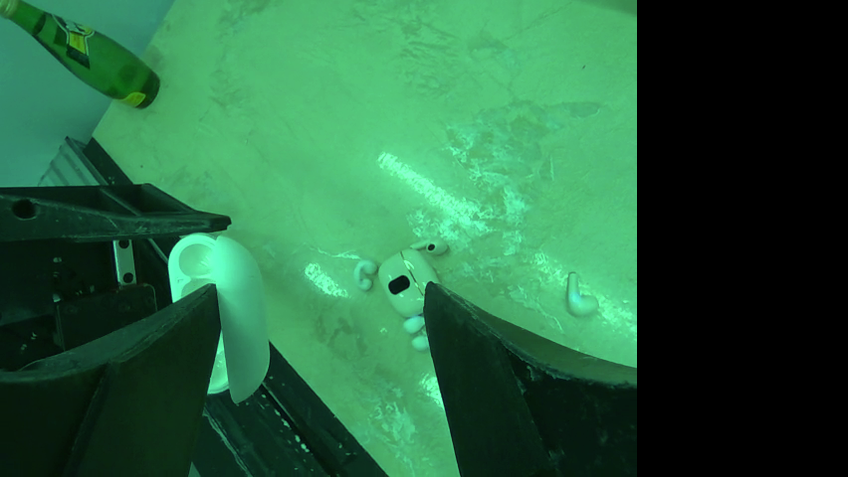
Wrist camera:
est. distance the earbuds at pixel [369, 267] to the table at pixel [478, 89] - 18.6 centimetres
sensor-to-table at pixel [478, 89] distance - 34.7 centimetres
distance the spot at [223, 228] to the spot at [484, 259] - 22.9 centimetres
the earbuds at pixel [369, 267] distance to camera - 34.7 centimetres
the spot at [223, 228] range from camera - 16.9 centimetres
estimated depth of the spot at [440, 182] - 34.7 centimetres
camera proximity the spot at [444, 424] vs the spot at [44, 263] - the spot at [44, 263]
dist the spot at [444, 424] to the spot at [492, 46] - 32.9 centimetres
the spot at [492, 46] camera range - 34.8 centimetres
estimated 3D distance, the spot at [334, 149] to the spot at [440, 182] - 11.6 centimetres
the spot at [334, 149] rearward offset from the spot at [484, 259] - 8.5 centimetres
